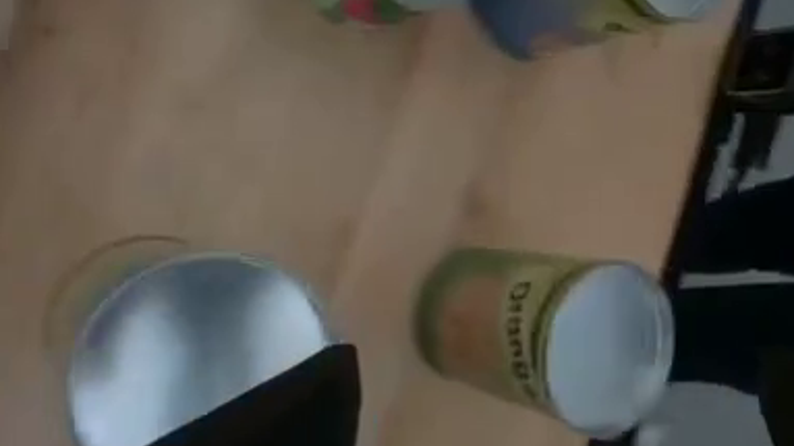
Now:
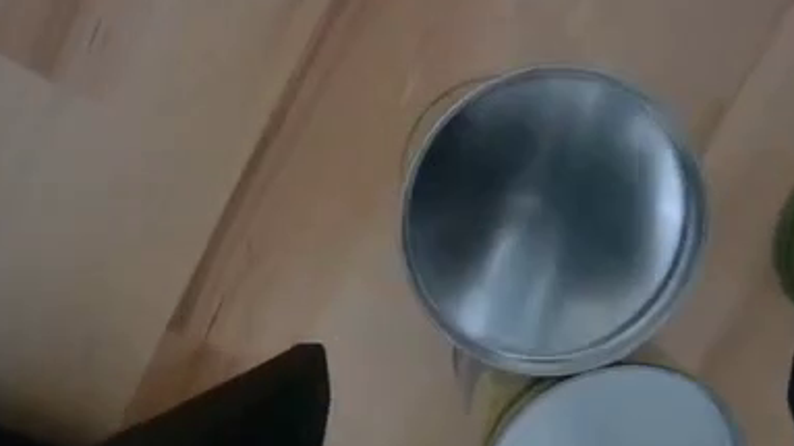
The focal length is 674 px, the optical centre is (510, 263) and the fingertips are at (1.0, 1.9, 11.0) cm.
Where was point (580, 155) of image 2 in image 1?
[221, 317]
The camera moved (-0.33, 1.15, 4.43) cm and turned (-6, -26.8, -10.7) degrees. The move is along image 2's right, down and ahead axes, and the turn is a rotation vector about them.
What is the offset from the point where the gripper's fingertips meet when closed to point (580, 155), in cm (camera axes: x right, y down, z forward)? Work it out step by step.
In image 1: (221, 317)
Lens distortion: small
Corrected for the turn = (221, 317) rotated by (6, 26.8, 10.7) degrees = (553, 222)
Shift in y = 222 - 155 = 67 px
Pixels from centre = 222 - 263 = -41 px
Depth = (focal length * move down - pixels from centre * move ahead) / shift = (674 * 1.15 - (-41) * 4.43) / 67 = (775.1 - (-181.63)) / 67 = 956.73 / 67 = 14.3 cm
Right of the camera = (x - centre x) * depth / focal length = (580 - 510) * 14.3 / 674 = 1.5 cm
Down from the camera = (y - centre y) * depth / focal length = (155 - 263) * 14.3 / 674 = -2.3 cm
From the fingertips = (right, down, depth) - fingertips = (1.5, -2.3, 14.3) - (1.0, 1.9, 11.0) = (0.5, -4.2, 3.3) cm
Between the fingers? no
